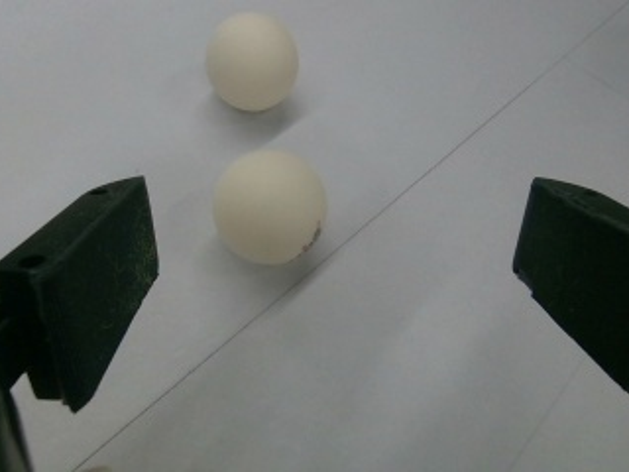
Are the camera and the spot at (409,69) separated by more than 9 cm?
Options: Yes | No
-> Yes
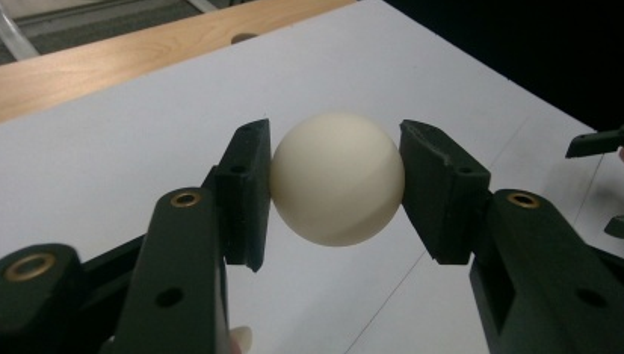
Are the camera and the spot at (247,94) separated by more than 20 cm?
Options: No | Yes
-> Yes
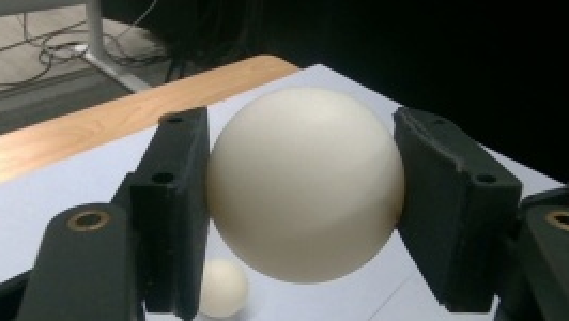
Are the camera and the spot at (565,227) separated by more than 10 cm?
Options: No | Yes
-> No
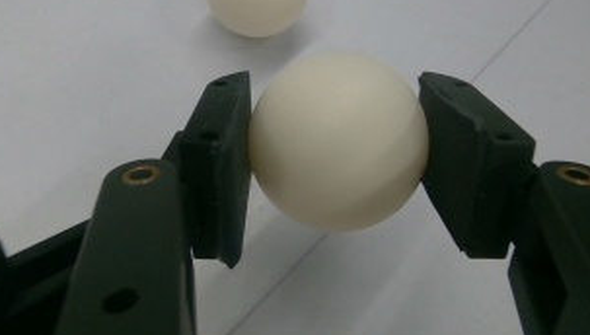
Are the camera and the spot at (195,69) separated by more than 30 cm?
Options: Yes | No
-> No
